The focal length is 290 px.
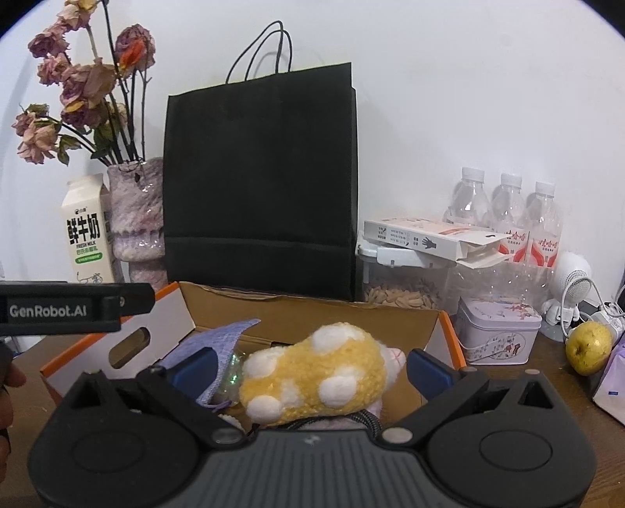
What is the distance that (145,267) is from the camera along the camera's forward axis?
38.8 cm

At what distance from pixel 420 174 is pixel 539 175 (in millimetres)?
199

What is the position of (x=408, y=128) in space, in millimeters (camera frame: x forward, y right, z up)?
(349, 133, 214)

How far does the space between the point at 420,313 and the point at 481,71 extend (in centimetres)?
36.6

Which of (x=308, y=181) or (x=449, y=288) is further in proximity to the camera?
(x=449, y=288)

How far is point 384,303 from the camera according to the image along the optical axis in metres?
0.325

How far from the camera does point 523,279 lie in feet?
1.088

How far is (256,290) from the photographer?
349 mm

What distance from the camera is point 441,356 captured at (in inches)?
9.51

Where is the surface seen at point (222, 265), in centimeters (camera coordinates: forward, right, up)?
(35.0, -11.3, 2.1)

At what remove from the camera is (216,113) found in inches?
11.50

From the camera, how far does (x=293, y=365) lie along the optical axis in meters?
0.179

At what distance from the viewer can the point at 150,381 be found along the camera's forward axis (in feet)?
0.246

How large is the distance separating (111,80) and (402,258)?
1.412 feet

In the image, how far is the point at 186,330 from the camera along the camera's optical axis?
0.352 meters

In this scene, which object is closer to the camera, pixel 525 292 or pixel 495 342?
pixel 495 342

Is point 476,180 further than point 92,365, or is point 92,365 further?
point 476,180

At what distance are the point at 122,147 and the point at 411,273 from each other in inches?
17.34

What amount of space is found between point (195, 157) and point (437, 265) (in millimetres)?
310

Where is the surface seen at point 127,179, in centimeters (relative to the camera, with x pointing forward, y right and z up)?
(32.5, -25.9, 14.2)

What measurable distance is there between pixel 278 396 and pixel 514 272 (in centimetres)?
35.1
